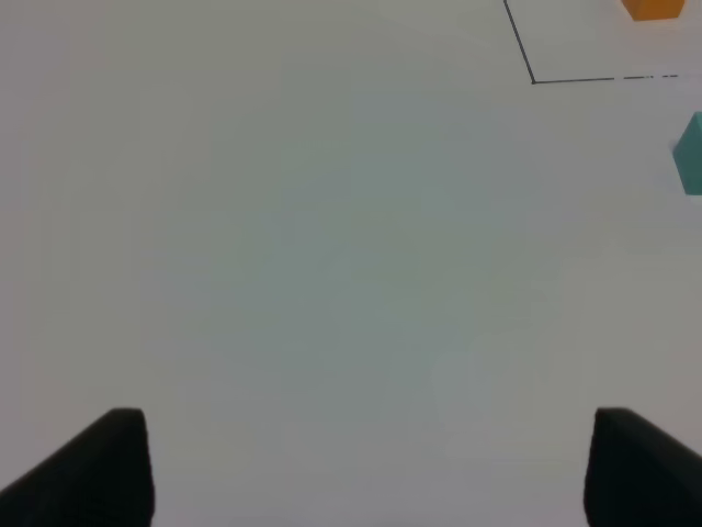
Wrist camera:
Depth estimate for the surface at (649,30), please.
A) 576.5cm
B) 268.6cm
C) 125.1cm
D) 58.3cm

D

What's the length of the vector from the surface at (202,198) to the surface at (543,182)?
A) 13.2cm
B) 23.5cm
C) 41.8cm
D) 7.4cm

B

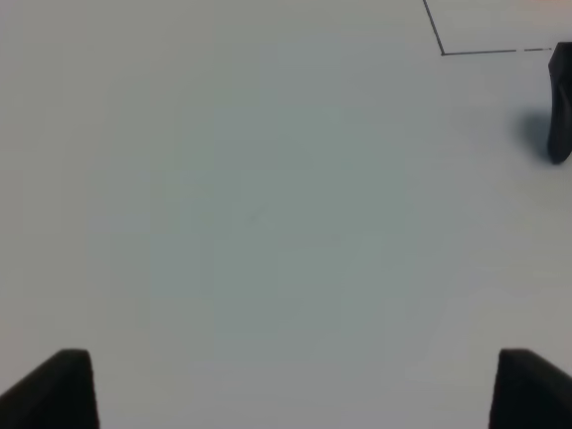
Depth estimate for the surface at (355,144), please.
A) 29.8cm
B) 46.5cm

B

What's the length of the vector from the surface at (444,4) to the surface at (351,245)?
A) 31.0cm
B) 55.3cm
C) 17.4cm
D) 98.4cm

A

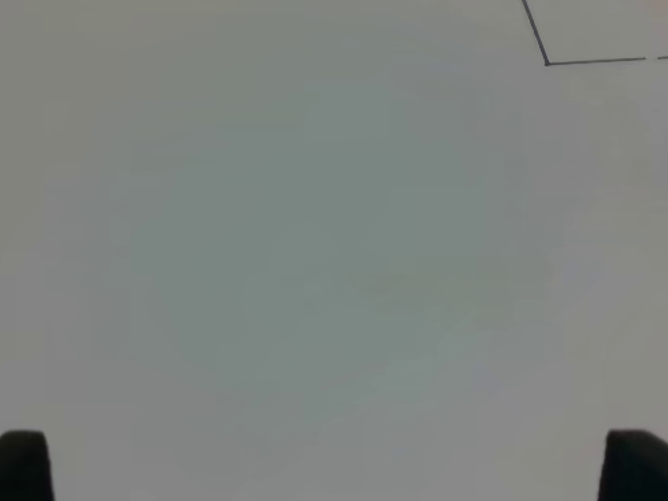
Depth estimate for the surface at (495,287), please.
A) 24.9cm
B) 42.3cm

B

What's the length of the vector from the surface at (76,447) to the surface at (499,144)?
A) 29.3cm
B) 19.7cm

A

